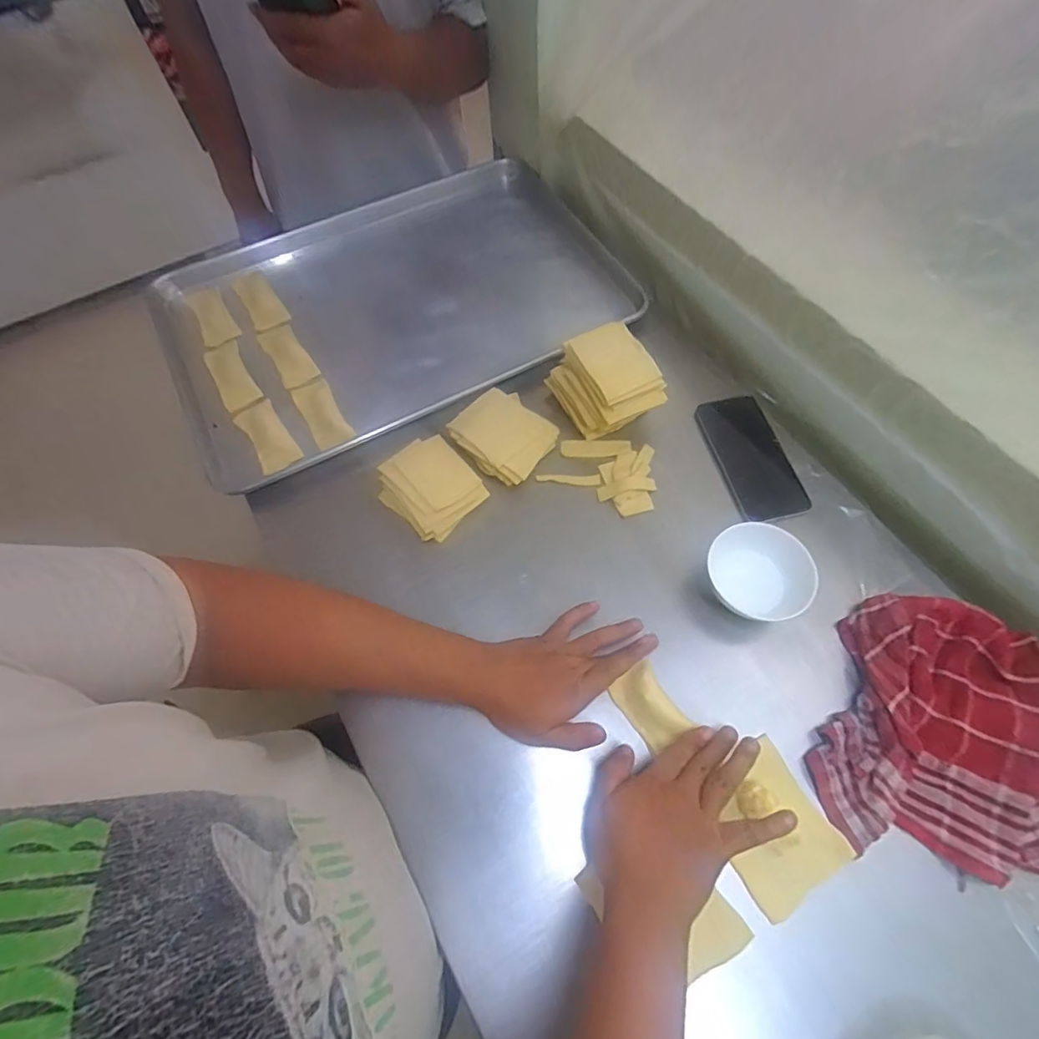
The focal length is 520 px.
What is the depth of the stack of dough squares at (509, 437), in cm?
61.7
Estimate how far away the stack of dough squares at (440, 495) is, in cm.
58.8
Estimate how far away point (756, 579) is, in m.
0.50
